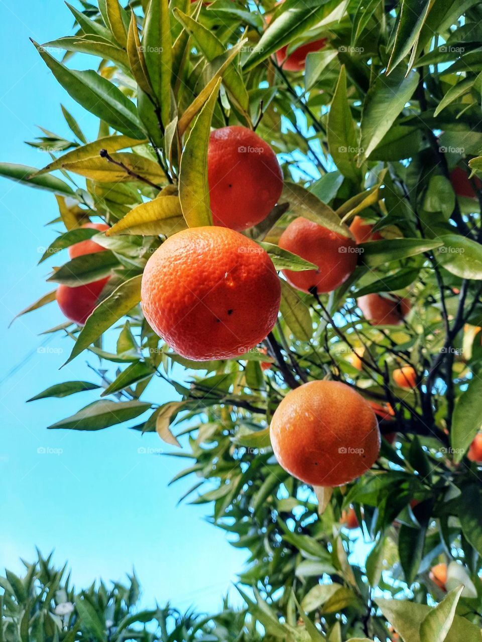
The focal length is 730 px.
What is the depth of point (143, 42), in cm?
33.5
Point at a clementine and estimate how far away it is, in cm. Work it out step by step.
Location: (210, 293)
Edges: (144, 273), (277, 314)
Size in pixels = √((277 - 144)² + (314 - 273)²) = 139 px
Physical size ≈ 5.6 cm
Depth = focal length · physical size / size in pixels = 730 · 5.6 / 139 = 29.4 cm
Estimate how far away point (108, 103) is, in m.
0.359
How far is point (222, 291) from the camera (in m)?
0.292
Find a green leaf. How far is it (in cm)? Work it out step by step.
Location: (197, 168)
Edges: (191, 226), (218, 79)
Size in pixels = √((218 - 191)² + (226 - 79)²) = 149 px
Physical size ≈ 6.1 cm
Depth = focal length · physical size / size in pixels = 730 · 6.1 / 149 = 29.9 cm
